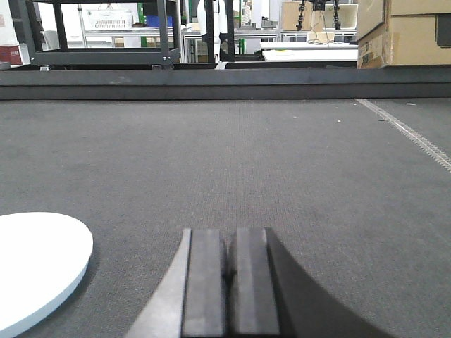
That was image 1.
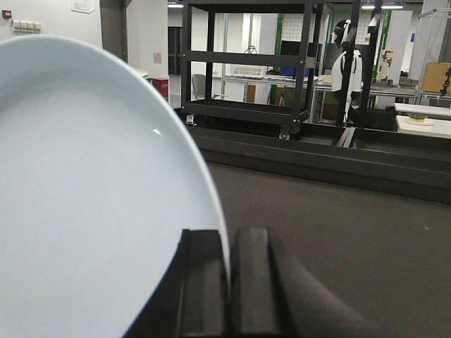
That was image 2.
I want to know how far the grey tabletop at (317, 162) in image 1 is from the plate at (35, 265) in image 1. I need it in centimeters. 41.0 cm
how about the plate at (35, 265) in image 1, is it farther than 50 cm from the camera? No
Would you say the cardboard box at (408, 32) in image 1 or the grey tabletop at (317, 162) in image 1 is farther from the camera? The cardboard box
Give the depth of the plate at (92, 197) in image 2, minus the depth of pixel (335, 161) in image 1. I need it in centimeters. -38.5 cm
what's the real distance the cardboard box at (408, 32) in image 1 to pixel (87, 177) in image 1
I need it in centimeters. 81.3 cm
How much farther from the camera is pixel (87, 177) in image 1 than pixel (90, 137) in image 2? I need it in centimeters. 33.8 cm
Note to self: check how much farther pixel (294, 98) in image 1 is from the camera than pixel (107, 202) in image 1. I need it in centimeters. 50.4 cm
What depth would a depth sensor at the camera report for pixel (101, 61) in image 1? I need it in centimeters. 158.8 cm
